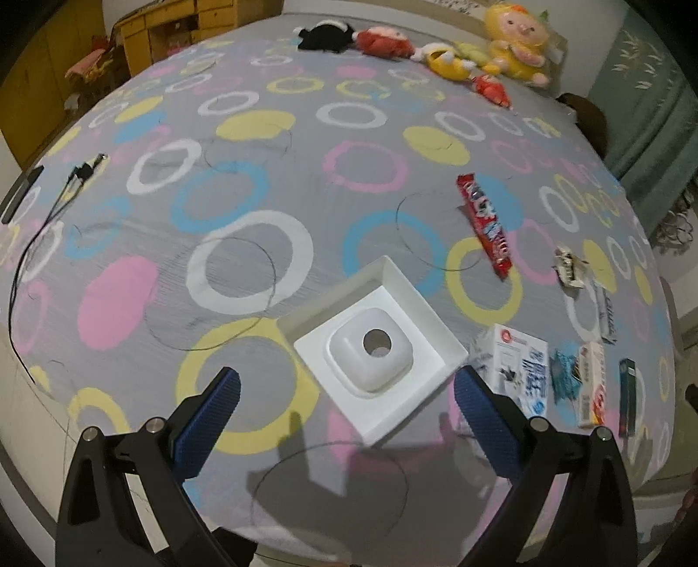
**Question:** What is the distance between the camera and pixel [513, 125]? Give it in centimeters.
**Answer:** 48.3 cm

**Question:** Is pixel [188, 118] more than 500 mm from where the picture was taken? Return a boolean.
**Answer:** false

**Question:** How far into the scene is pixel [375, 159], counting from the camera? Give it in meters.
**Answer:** 0.300 m

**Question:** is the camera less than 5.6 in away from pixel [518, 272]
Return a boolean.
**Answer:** false

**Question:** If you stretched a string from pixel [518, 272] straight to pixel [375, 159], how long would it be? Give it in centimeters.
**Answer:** 21.6 cm

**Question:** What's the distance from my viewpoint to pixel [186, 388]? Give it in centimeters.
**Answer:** 16.3 cm

